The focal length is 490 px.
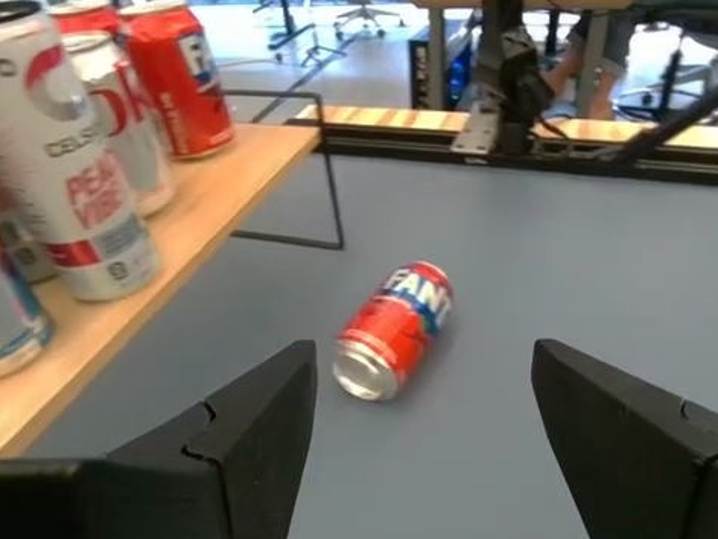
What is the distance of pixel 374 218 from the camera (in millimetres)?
600

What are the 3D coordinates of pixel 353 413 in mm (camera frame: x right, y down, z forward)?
(-4, 113, 385)

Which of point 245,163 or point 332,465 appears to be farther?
point 245,163

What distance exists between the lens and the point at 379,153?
0.727 m

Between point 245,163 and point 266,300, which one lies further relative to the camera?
point 266,300

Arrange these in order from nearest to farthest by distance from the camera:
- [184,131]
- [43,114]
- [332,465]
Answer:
[43,114], [332,465], [184,131]

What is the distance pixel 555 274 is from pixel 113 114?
1.327 feet

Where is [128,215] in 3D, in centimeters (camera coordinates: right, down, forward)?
(-13.1, -3.1, 28.5)

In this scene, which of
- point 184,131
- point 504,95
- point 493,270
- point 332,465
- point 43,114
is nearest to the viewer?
point 43,114

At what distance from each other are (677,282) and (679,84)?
265.9 cm

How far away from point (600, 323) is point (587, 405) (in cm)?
39.0

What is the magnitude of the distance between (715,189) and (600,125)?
205 mm

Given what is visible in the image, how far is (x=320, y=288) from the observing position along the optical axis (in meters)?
0.510

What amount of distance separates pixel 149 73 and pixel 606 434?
415 mm

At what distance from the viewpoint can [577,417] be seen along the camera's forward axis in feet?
0.277

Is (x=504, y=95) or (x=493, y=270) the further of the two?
(x=504, y=95)

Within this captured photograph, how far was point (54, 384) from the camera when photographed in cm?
25.4

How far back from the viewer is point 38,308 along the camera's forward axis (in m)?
0.268

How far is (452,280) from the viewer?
0.495m

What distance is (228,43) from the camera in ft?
12.491

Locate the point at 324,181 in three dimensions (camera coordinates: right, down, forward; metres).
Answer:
(-0.046, -0.120, 0.684)

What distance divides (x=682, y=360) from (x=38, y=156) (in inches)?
18.09

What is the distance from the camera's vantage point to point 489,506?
1.038 feet
